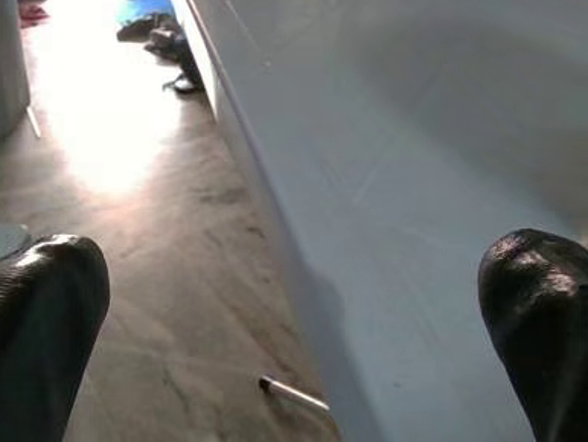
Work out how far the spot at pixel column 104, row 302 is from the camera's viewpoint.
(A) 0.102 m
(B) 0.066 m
A
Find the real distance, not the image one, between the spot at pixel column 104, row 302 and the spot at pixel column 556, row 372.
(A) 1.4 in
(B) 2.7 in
B
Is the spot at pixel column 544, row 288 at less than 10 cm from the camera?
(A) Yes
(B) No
A
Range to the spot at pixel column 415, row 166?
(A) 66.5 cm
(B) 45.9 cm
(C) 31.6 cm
C
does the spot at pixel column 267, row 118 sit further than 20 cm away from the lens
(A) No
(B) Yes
B
